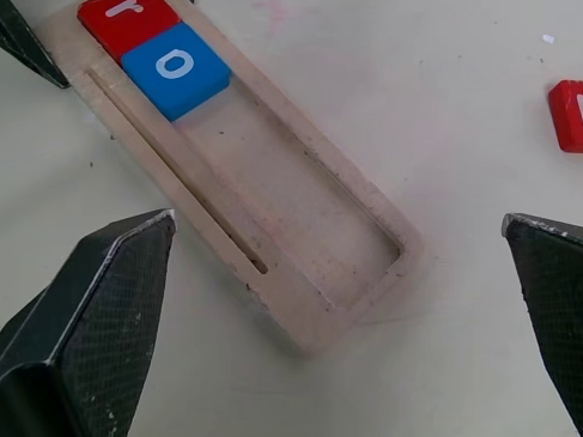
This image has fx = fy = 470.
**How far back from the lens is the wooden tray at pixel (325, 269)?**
It's roughly 6.5 in from the lens.

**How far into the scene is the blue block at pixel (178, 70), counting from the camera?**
7.1 in or so.

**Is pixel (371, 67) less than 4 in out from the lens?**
No

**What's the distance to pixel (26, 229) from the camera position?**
I'd say 6.3 in.

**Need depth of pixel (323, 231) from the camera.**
Somewhere near 6.7 in.

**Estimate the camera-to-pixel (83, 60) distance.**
Roughly 7.2 in from the viewpoint.

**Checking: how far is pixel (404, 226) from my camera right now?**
6.9 in, roughly.

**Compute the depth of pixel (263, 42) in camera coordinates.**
Its depth is about 7.8 in.

